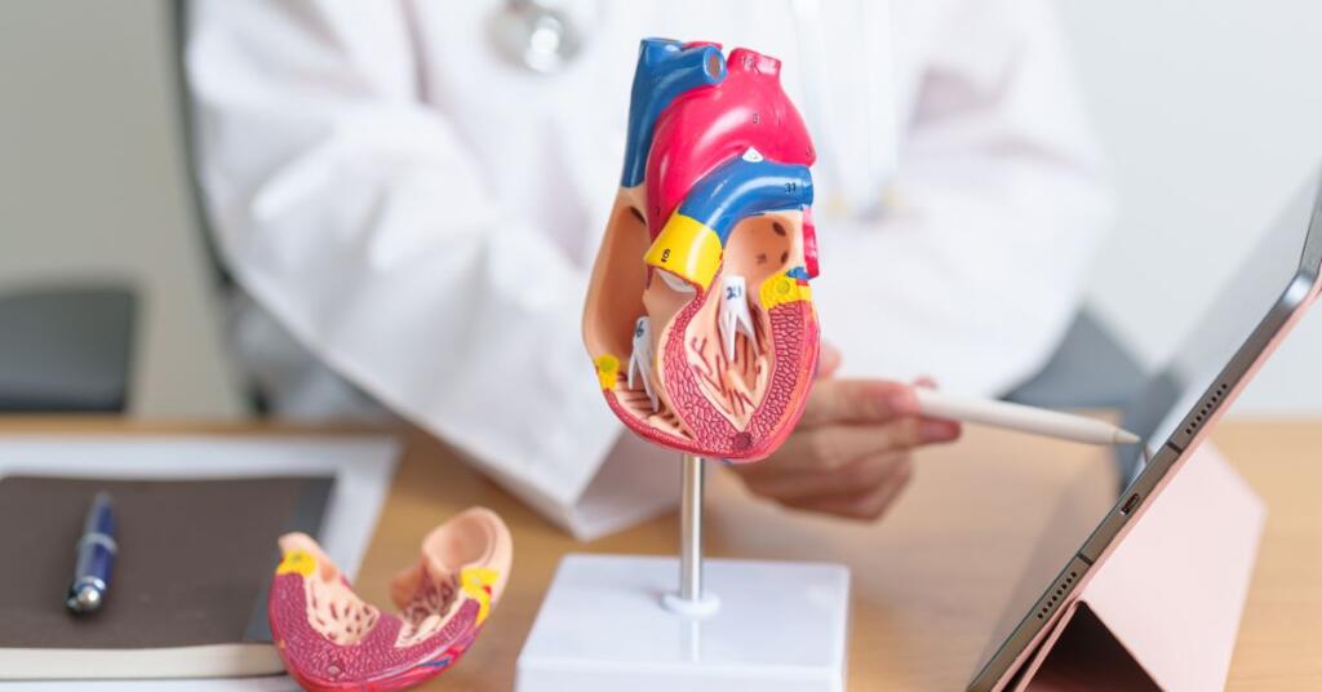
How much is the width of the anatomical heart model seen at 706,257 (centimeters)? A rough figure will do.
Around 7 cm across.
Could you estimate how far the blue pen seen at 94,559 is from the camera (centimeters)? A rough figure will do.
Depth: 91 cm.
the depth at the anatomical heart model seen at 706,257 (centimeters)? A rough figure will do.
76 cm.
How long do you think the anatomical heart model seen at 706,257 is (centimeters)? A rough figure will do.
About 13 cm.
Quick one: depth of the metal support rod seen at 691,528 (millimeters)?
The metal support rod seen at 691,528 sits about 834 mm away.
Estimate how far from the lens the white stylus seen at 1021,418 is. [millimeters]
That's 838 mm.
